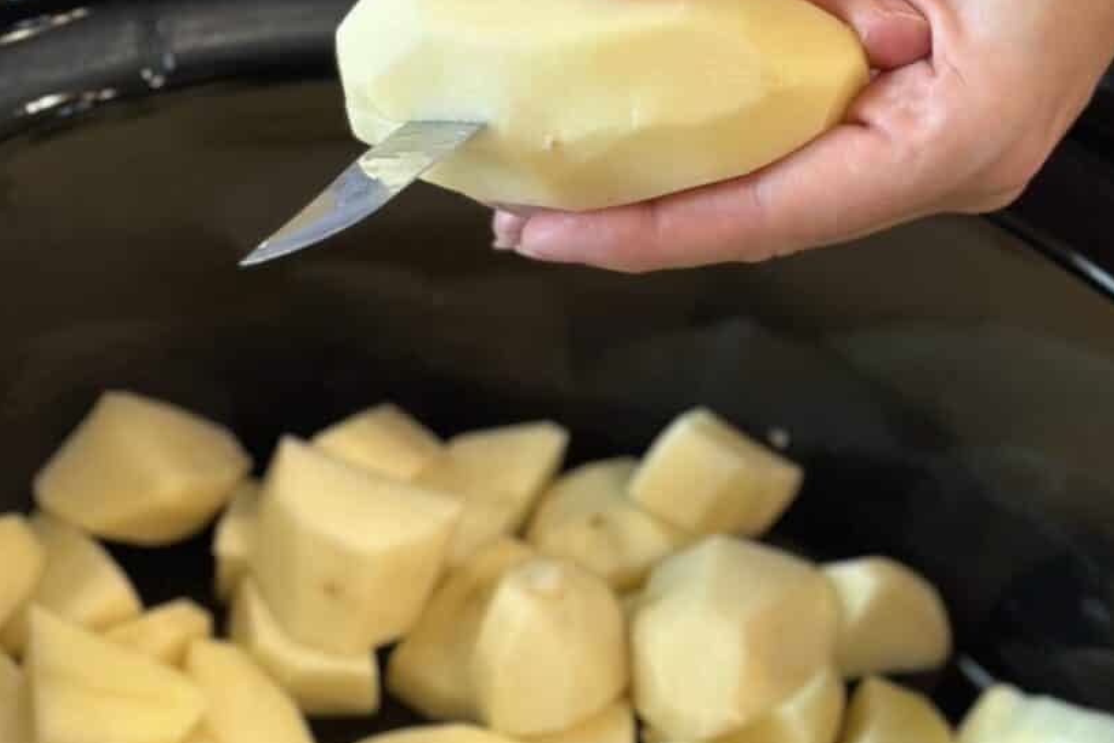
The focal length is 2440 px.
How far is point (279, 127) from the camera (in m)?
0.638
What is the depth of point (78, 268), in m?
0.648
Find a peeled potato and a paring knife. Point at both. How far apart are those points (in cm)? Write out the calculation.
Peeled potato: at (594, 77), depth ≈ 49.4 cm
Paring knife: at (365, 186), depth ≈ 47.8 cm
Offset across the image ≈ 5.1 cm
Depth offset = 49.4 - 47.8 = 1.6 cm
Straight-line distance = √(offset across the image² + depth offset²) = √(5.1² + 1.6²) = 5.3 cm
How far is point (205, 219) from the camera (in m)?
0.654
